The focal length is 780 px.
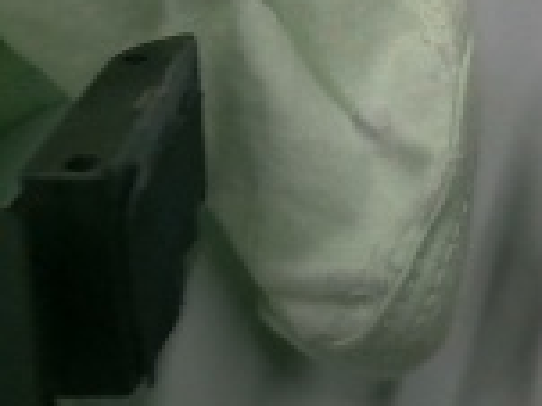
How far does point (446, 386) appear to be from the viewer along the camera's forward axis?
0.357ft

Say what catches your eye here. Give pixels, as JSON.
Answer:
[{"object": "garment", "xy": [339, 109]}]

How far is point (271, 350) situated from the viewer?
11.8 centimetres

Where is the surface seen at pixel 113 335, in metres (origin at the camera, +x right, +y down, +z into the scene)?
(-0.015, 0.012, 0.077)

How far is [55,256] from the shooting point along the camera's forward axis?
0.248 feet

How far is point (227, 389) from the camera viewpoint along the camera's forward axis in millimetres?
117

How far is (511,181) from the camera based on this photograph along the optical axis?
118 mm

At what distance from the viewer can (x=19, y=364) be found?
62 mm

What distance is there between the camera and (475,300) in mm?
113

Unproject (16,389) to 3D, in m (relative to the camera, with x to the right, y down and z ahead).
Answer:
(-0.018, 0.013, 0.060)

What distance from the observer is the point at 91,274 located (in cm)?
7.5
